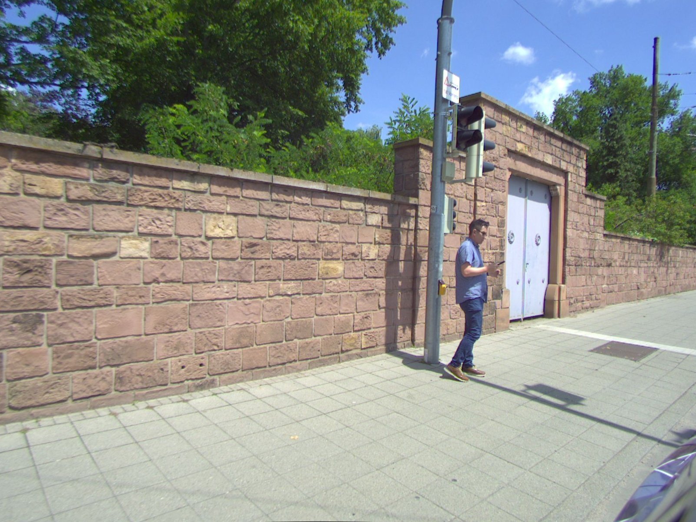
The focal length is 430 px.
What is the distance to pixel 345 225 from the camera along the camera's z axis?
5.38 metres

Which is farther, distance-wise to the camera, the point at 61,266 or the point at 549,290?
the point at 549,290

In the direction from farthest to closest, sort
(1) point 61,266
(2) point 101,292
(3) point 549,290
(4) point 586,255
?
(4) point 586,255, (3) point 549,290, (2) point 101,292, (1) point 61,266

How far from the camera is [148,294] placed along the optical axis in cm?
375

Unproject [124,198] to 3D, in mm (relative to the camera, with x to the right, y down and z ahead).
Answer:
(-1907, -511, 3568)

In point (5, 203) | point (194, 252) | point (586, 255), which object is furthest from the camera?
point (586, 255)

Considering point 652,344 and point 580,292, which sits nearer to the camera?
point 652,344

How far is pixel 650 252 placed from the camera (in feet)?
48.8

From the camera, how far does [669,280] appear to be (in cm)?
1677

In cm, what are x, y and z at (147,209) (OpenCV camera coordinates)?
(-177, -44, 371)

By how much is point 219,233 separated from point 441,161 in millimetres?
2918

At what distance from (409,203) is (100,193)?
4.03 meters

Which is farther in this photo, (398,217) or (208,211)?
(398,217)

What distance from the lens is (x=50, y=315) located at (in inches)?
127

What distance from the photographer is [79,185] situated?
3.29 meters

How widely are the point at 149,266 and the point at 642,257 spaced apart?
599 inches

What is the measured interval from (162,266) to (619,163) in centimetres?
3494

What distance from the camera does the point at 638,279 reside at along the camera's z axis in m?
14.0

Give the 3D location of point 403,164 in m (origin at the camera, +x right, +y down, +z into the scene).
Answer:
(0.83, -1.39, 6.53)

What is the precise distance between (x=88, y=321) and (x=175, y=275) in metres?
0.80

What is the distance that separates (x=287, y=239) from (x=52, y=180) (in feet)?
7.52

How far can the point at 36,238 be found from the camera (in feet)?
10.3

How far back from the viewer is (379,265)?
5833 mm
